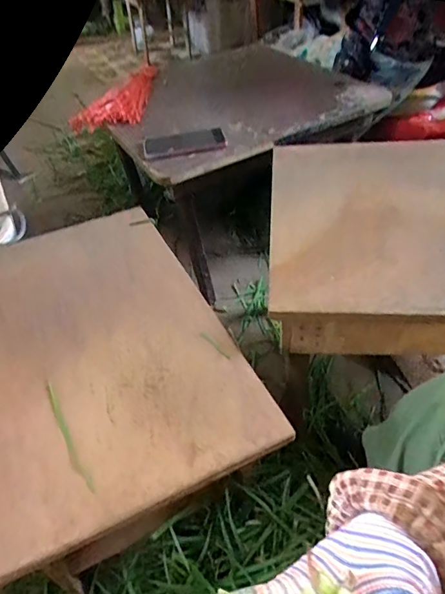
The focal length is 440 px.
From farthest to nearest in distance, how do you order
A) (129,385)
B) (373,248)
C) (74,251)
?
(74,251) > (373,248) > (129,385)

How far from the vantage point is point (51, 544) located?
0.42 m

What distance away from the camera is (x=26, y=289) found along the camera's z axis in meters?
0.70

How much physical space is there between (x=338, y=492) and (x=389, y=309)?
32.9cm

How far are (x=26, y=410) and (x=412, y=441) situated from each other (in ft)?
1.48

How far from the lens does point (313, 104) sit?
109.6 cm

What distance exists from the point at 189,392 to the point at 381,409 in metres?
0.58

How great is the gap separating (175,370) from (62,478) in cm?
17.5

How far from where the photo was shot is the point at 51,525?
435 mm

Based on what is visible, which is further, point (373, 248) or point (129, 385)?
point (373, 248)

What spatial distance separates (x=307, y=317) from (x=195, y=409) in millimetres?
182

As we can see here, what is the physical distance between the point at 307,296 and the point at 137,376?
9.46 inches

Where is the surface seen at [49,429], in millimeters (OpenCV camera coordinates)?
(-199, 152, 509)

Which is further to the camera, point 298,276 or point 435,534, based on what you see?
point 298,276

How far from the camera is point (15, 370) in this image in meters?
0.58

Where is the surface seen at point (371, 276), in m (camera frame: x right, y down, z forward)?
(0.202, -0.028, 0.598)

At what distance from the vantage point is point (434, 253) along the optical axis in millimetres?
615

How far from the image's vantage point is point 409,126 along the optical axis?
1.29m

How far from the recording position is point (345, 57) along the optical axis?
3.588 feet

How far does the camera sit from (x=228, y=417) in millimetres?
513

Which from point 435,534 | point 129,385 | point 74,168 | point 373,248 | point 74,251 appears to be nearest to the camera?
point 435,534

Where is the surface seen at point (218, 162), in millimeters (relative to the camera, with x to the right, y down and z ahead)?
(-8, -257, 846)
